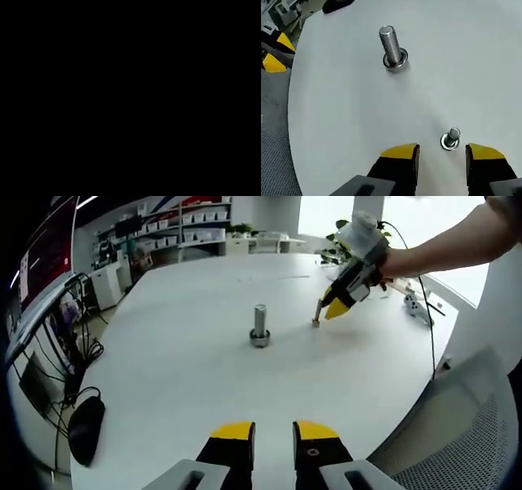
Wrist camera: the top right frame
- Depth comparison between the surface at 338,140 and the surface at 388,3: which is farther?
- The surface at 388,3.
- Depth comparison between the surface at 437,27 and the threaded stud at 391,47: which is farther?
- The surface at 437,27.
- Depth comparison between the surface at 470,118 and the surface at 362,98: which is farther?
- The surface at 362,98.
- What depth does the camera see the surface at 517,52 at?
- 17.1 centimetres.
- Depth to the surface at 363,79, please.
- 22.5 centimetres.
